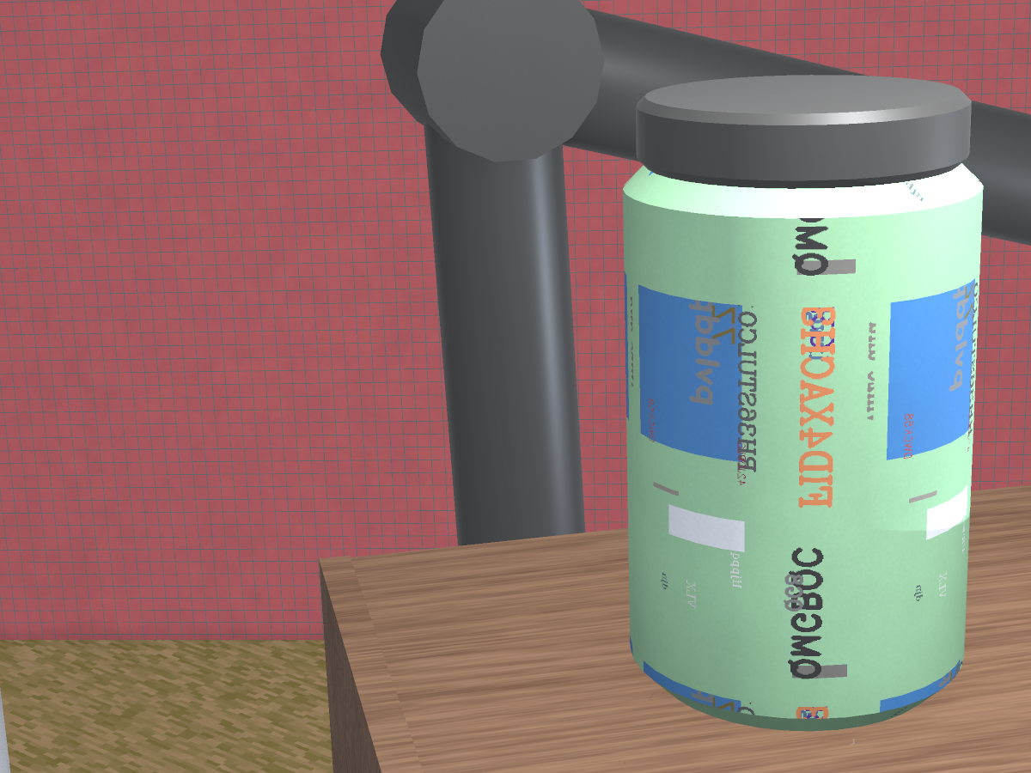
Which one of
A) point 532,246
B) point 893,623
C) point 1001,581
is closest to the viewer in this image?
point 893,623

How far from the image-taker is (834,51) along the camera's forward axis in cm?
359.6

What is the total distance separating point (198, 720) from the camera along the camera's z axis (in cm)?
367.2

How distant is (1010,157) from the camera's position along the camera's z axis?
661 mm

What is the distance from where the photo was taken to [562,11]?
1.949 ft

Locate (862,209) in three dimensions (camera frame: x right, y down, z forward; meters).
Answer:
(0.069, -0.035, 0.355)

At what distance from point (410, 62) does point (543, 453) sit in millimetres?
148

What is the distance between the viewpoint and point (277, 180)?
375.0 cm

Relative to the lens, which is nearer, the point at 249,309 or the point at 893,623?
the point at 893,623

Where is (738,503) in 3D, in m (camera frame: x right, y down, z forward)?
(0.047, 0.025, 0.375)

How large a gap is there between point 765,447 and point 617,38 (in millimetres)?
284

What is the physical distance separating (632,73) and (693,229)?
0.867 feet

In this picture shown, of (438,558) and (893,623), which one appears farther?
(438,558)

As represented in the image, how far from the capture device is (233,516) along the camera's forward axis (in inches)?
156.30

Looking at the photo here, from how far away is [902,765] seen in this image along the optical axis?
1.231 ft

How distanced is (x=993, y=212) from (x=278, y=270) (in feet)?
10.55

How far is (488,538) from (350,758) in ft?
0.68

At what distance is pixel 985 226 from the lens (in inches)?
26.59

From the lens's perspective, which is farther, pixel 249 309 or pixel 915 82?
pixel 249 309

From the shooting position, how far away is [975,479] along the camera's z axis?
3.83 meters

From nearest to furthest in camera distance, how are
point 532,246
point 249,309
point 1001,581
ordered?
point 1001,581 < point 532,246 < point 249,309

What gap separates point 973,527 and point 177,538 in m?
3.61

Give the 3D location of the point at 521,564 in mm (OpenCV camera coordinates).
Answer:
(2, 49, 491)
